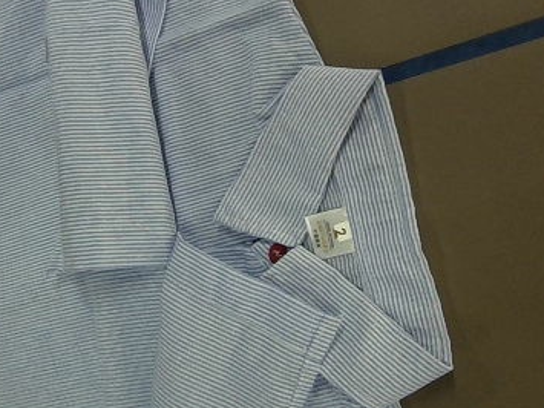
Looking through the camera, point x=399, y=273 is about 37.8 cm away.
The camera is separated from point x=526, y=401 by 36.1 cm.
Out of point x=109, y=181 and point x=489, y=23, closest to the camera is point x=489, y=23.
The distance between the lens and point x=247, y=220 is 41.6 cm.
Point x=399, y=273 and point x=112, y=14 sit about 23.8 cm from each other.
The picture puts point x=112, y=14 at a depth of 44.3 cm.
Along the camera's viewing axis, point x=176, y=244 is 42.6 cm out.
